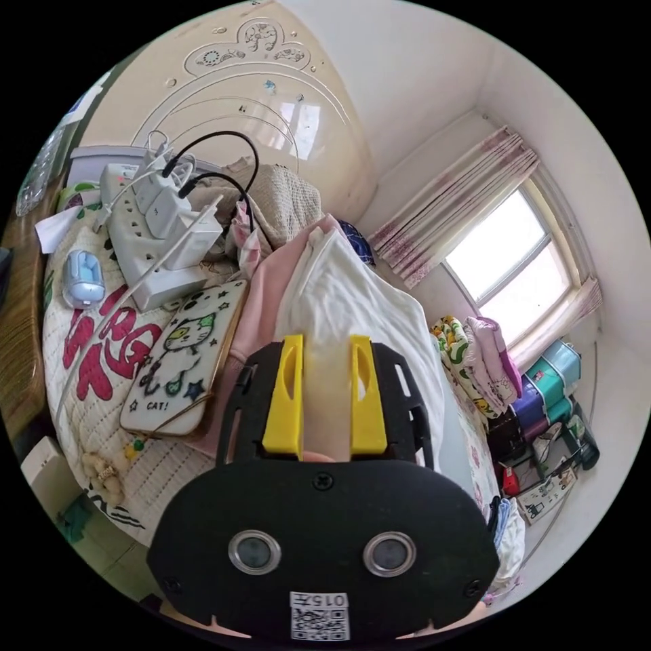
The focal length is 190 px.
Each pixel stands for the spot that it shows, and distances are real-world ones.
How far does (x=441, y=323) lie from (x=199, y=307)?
105.00 inches

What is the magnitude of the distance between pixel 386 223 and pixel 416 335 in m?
2.344

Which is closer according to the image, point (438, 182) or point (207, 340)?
point (207, 340)

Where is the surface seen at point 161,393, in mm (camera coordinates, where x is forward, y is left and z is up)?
(142, 164, -60)

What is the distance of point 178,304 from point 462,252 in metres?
3.216

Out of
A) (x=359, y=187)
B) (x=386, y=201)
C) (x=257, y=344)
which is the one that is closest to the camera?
(x=257, y=344)

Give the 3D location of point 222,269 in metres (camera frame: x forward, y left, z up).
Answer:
(0.391, 0.243, 0.147)

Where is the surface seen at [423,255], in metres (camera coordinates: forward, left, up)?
(2.150, -1.239, 0.981)

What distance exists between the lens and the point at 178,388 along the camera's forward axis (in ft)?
0.483

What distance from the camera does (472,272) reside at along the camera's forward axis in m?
2.304

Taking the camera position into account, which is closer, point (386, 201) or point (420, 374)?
point (420, 374)

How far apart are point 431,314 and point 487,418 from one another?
164.6 cm

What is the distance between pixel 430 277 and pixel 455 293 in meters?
0.440

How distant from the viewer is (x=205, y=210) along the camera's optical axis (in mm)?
194

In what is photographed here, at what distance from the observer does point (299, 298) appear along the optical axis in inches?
11.42

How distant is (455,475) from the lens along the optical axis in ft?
1.716

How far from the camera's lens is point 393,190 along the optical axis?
6.755 ft

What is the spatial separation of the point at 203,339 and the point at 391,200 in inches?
110.42

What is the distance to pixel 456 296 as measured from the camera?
7.604ft

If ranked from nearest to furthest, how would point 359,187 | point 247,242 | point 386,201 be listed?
1. point 247,242
2. point 359,187
3. point 386,201

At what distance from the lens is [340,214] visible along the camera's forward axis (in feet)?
5.979

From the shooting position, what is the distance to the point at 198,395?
0.143 m

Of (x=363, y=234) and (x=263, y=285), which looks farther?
(x=363, y=234)
